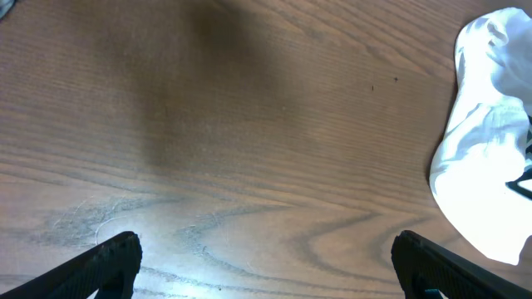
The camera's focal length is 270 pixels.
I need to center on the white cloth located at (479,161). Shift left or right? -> right
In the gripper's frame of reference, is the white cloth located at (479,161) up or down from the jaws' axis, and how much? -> down by 9.2 cm
